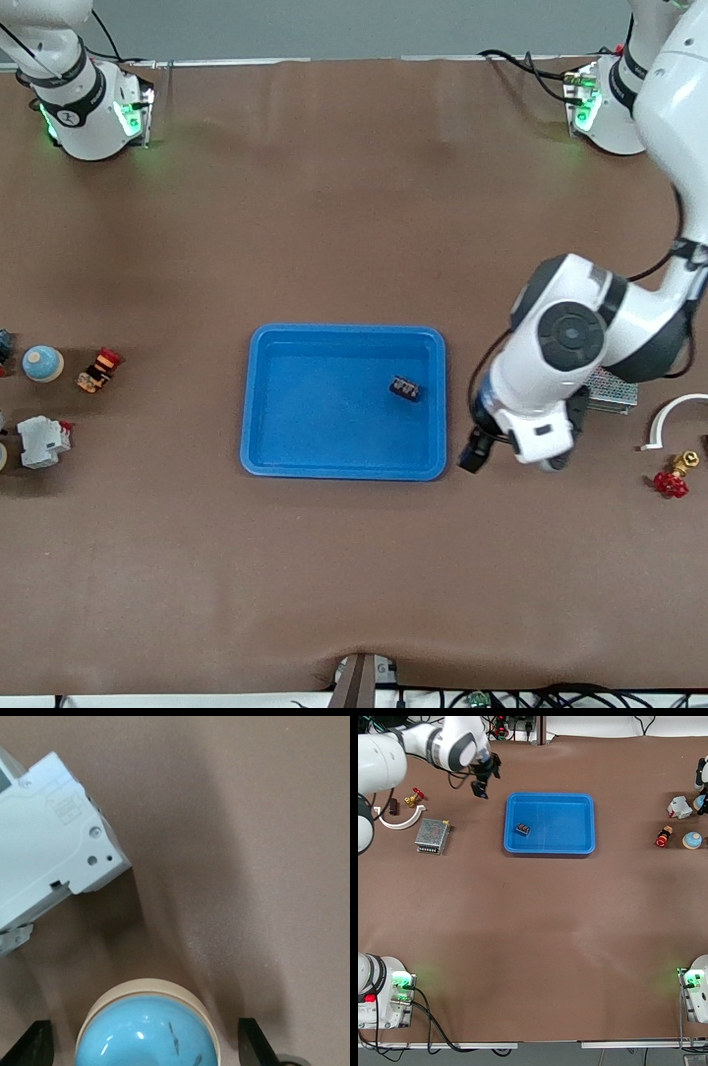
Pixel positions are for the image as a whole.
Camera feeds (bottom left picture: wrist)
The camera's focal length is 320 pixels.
left/right shift for the bell located at 148,1051: Right: 0.4 cm
the bell located at 148,1051 camera range: 11.0 cm
